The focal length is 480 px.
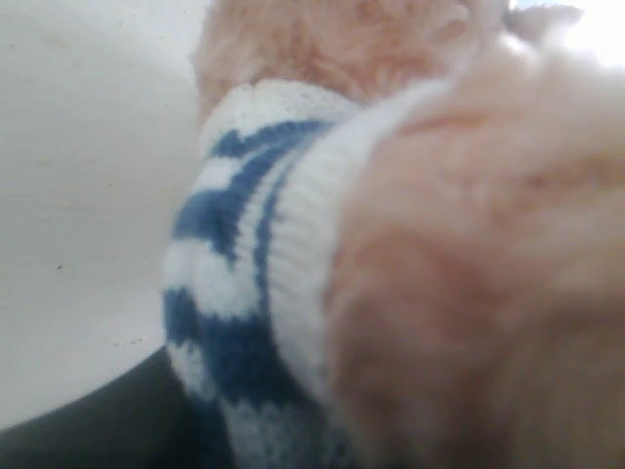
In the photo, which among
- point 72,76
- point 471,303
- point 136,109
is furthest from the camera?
point 136,109

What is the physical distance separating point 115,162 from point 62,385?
98mm

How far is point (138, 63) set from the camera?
0.842 feet

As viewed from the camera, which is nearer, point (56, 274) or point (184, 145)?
point (56, 274)

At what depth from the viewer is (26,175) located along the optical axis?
0.183m

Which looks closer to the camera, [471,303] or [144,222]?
[471,303]

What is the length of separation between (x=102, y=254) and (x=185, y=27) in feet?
0.566

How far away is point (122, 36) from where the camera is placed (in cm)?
25.3

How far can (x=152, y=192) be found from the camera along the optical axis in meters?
0.235

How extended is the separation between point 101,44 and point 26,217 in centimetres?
10.4

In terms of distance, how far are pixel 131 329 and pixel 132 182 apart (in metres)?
0.068

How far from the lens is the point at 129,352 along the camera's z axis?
0.642 ft

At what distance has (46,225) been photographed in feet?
0.599

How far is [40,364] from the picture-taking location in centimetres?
16.5

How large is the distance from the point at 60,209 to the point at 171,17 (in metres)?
0.161

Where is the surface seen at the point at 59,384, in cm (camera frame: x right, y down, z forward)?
(-8.7, 5.9, 16.8)

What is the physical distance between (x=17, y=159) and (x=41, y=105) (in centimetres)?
2.9

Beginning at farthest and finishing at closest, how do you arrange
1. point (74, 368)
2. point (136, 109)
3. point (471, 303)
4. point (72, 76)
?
point (136, 109) > point (72, 76) > point (74, 368) > point (471, 303)

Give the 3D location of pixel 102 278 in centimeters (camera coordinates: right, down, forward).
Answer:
(-8.4, 2.7, 19.6)

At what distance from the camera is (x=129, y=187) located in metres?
0.223

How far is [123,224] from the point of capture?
0.214 meters

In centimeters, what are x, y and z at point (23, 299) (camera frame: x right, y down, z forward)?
(-9.9, 3.0, 16.7)

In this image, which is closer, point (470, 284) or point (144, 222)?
point (470, 284)
